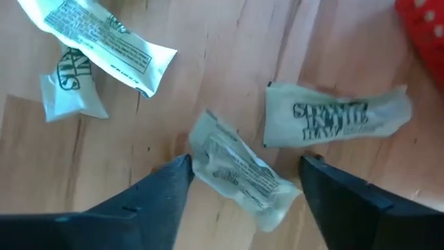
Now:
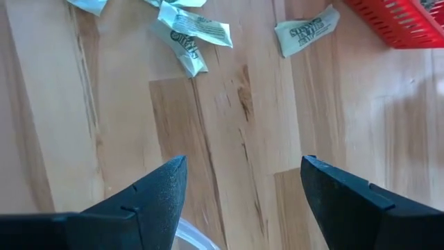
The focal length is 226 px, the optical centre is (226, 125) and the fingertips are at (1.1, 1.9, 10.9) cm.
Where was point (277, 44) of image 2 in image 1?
[262, 116]
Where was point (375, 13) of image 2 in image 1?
out of view
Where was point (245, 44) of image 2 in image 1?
[200, 94]
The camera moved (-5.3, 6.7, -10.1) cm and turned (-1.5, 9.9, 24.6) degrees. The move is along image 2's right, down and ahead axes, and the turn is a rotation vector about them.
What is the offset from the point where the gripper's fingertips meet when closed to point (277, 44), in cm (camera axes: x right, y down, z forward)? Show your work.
Match in image 1: (262, 116)
Lens distortion: small
With the camera's turn undone = (262, 116) rotated by (1.5, -9.9, -24.6) degrees = (216, 105)
Shift in x = 216 - 277 = -61 px
Pixels from centre = 216 - 226 = -10 px
Depth = (focal length * move right - pixels from centre * move ahead) / shift = (226 * (-5.3) - (-10) * (-10.1)) / (-61) = (-1197.8 - 101) / (-61) = -1298.8 / (-61) = 21.3 cm
Right of the camera = (x - centre x) * depth / focal length = (277 - 226) * 21.3 / 226 = 4.8 cm
Down from the camera = (y - centre y) * depth / focal length = (44 - 125) * 21.3 / 226 = -7.6 cm
Offset = (right, down, depth) - fingertips = (4.8, -7.6, 21.3) - (1.1, 1.9, 10.9) = (3.7, -9.5, 10.4) cm
Would the fingertips close on that exact spot? no
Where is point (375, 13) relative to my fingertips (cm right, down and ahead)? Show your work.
Match in image 1: out of view, so can't triangulate
Estimated depth ≈ 20.8 cm
Right of the camera ≈ 13.9 cm
Down from the camera ≈ -10.4 cm
Offset = (right, down, depth) - fingertips = (13.9, -10.4, 20.8) - (1.1, 1.9, 10.9) = (12.8, -12.3, 9.9) cm
Would the fingertips close on that exact spot? no
